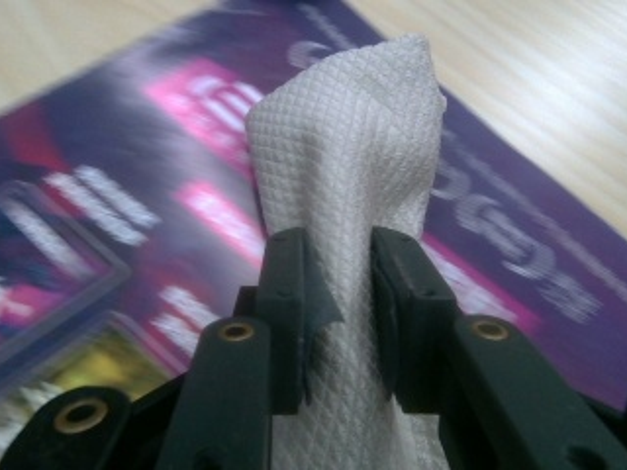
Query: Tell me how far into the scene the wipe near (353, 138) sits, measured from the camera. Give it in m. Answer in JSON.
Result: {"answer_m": 0.096}
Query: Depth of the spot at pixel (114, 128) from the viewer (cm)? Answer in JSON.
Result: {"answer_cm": 12.8}
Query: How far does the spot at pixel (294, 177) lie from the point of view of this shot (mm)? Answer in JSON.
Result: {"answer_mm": 98}
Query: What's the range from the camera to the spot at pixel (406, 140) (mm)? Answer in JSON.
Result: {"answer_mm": 103}
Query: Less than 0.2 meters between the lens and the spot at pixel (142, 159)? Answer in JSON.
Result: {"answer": true}
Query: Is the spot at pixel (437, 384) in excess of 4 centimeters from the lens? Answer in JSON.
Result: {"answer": true}
